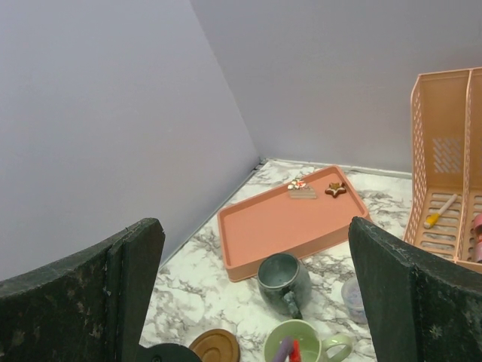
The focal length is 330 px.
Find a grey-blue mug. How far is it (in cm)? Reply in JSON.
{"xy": [282, 274], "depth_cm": 59.3}
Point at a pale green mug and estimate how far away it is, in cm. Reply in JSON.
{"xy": [295, 329], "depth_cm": 50.0}
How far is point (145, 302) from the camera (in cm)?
12.9
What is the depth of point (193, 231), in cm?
92.9
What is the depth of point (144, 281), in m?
0.128
